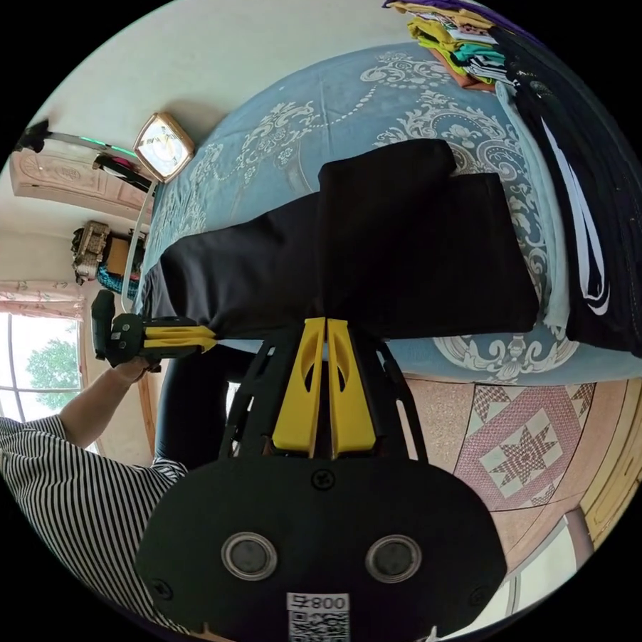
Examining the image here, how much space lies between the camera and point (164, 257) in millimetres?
577

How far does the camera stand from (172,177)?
0.909 metres

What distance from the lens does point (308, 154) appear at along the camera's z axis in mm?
364

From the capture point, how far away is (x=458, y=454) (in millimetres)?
713

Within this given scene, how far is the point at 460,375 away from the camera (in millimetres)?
231

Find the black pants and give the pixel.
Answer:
(408, 249)

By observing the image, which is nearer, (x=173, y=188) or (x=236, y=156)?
(x=236, y=156)

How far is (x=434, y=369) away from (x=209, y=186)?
89.2 centimetres

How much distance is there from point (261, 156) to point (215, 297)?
0.429m

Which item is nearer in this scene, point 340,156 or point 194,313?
point 340,156

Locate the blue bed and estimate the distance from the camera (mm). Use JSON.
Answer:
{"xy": [278, 149], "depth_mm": 420}

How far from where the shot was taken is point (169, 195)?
0.891 metres

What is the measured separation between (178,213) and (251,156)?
537mm

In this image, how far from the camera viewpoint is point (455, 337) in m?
0.220

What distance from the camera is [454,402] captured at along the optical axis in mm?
769

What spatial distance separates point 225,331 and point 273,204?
0.301 meters

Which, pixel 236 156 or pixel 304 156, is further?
pixel 236 156

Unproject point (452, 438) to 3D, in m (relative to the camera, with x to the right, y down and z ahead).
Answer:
(0.637, 0.568, 0.742)

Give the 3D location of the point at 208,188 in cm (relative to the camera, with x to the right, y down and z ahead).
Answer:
(-43.2, -50.5, 60.0)
